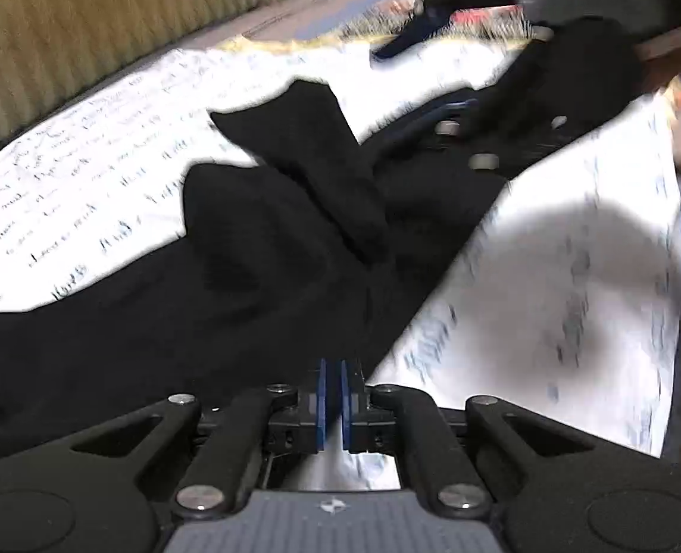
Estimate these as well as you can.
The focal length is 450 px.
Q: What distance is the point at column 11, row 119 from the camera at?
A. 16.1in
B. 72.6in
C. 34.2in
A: C
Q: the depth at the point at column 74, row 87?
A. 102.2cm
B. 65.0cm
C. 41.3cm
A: A
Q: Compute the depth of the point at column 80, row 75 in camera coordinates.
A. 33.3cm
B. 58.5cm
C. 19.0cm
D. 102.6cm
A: D
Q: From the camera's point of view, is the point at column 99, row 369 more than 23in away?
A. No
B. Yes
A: A
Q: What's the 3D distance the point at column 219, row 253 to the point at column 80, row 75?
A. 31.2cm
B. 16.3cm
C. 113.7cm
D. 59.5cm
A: C
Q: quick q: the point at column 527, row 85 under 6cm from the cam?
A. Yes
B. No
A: B
